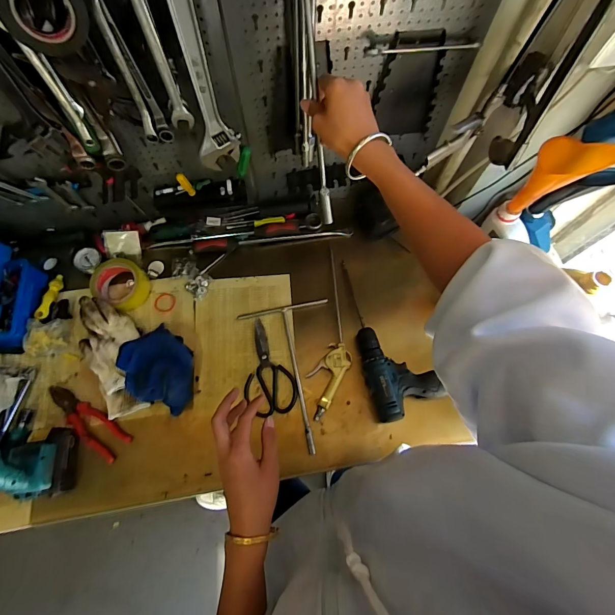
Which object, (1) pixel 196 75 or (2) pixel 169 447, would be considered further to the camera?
(2) pixel 169 447

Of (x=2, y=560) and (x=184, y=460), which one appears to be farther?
(x=2, y=560)

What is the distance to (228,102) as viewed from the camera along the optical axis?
1.918 feet

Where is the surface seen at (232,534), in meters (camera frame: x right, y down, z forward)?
(-0.081, 0.245, 0.378)

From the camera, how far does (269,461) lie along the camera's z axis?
40.3 centimetres

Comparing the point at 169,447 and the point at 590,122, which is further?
the point at 169,447

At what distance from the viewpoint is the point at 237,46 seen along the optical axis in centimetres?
50.2

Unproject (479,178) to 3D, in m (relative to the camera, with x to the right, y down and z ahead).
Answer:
(0.371, -0.277, 0.754)

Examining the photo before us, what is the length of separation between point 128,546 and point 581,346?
1.613 meters

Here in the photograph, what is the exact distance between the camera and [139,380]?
642 millimetres

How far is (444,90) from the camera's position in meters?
0.630

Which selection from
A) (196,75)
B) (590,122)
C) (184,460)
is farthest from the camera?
(184,460)

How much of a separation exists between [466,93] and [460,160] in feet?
0.392

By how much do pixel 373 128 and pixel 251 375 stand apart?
0.499 meters

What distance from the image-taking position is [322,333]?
0.749m

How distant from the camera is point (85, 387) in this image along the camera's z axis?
27.80 inches

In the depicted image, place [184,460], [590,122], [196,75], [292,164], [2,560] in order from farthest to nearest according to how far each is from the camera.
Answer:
[2,560], [292,164], [184,460], [590,122], [196,75]

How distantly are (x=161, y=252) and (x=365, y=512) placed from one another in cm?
68.4

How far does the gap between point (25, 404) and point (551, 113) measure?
3.595 feet

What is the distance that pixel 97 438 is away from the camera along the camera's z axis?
65.9 cm

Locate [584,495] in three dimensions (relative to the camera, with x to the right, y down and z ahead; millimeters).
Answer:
(149, 101, 189)

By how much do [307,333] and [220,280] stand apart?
0.231m

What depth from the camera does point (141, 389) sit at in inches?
25.31
